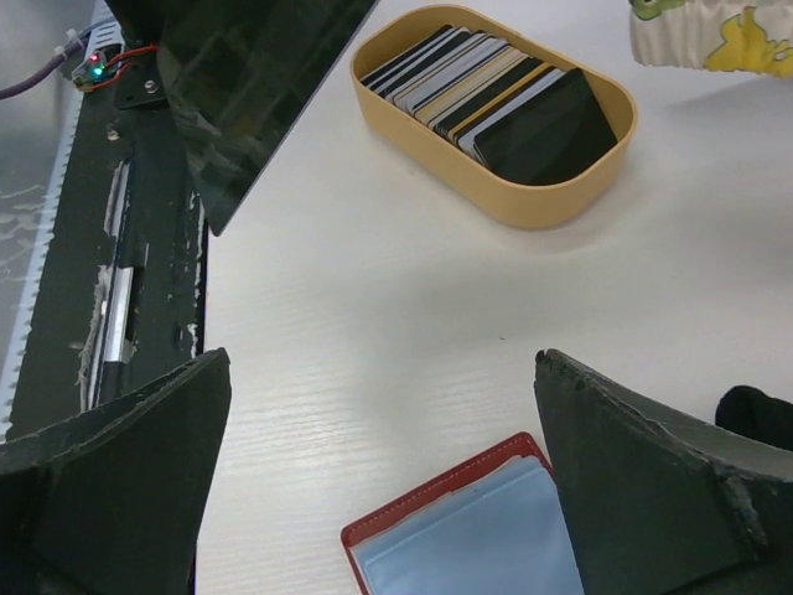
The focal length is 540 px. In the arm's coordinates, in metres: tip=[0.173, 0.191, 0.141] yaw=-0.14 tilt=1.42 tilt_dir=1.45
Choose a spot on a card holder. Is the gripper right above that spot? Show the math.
Card holder: at (416, 120)
Going straight down, the gripper lands at: (421, 469)
Gap right in the image ≈ 0.007 m
Gap up in the image ≈ 0.203 m
Image right, in the arm's axes = (cos(yaw), sin(yaw)) = (cos(-0.14), sin(-0.14)) = (0.990, -0.140)
Image up, in the arm's axes = (-sin(yaw), cos(yaw)) = (0.140, 0.990)
Move = gap right × image right + gap up × image up = 0.007 × (0.990, -0.140) + 0.203 × (0.140, 0.990) = (0.035, 0.200) m
Target = tip + move = (0.173, 0.191) + (0.035, 0.200) = (0.208, 0.391) m
Distance to move = √(0.035² + 0.200²) = 0.203 m
Lined up (within 0.02 m)? 0.203 ≥ 0.02, so no
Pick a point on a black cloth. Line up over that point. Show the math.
Black cloth: at (755, 415)
Going straight down, the gripper lands at: (421, 469)
Gap right in the image ≈ 0.151 m
Gap up in the image ≈ 0.013 m
Image right, in the arm's axes = (cos(yaw), sin(yaw)) = (cos(-0.14), sin(-0.14)) = (0.990, -0.140)
Image up, in the arm's axes = (-sin(yaw), cos(yaw)) = (0.140, 0.990)
Move = gap right × image right + gap up × image up = 0.151 × (0.990, -0.140) + 0.013 × (0.140, 0.990) = (0.151, -0.008) m
Target = tip + move = (0.173, 0.191) + (0.151, -0.008) = (0.324, 0.183) m
Distance to move = √(0.151² + (-0.008)²) = 0.151 m
Lined up before the move (within 0.02 m)? 0.151 ≥ 0.02, so no
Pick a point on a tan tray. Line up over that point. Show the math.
Tan tray: at (533, 207)
Going straight down, the gripper lands at: (421, 469)
Gap right in the image ≈ 0.070 m
Gap up in the image ≈ 0.134 m
Image right, in the arm's axes = (cos(yaw), sin(yaw)) = (cos(-0.14), sin(-0.14)) = (0.990, -0.140)
Image up, in the arm's axes = (-sin(yaw), cos(yaw)) = (0.140, 0.990)
Move = gap right × image right + gap up × image up = 0.070 × (0.990, -0.140) + 0.134 × (0.140, 0.990) = (0.088, 0.123) m
Target = tip + move = (0.173, 0.191) + (0.088, 0.123) = (0.261, 0.314) m
Distance to move = √(0.088² + 0.123²) = 0.151 m
Lined up before the move (within 0.02 m)? 0.151 ≥ 0.02, so no
